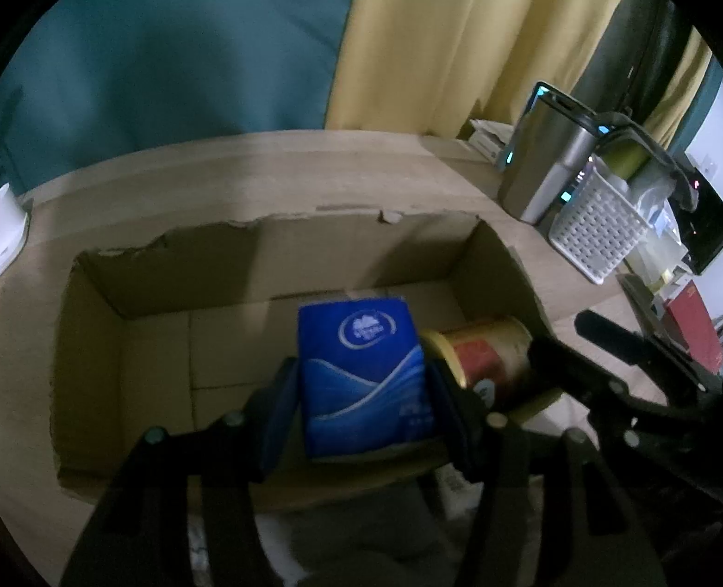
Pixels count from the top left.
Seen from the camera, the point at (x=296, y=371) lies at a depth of 0.111 m.
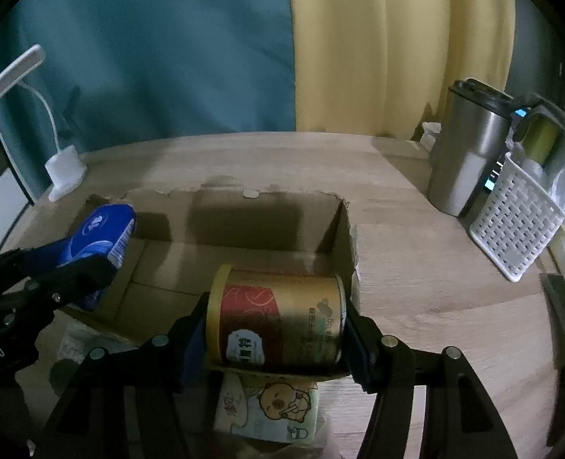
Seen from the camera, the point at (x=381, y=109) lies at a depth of 0.354 m.
